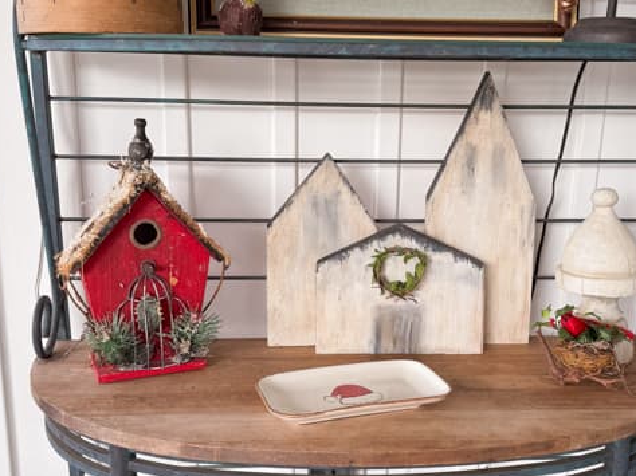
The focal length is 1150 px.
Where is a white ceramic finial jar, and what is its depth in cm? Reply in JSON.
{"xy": [603, 263], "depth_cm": 170.6}
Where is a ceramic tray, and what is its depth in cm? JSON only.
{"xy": [350, 390], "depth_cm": 161.9}
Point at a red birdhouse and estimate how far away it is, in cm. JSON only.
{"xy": [142, 275], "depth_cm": 166.5}
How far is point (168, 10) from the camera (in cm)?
158.1
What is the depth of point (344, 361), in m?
1.73
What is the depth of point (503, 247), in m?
1.80
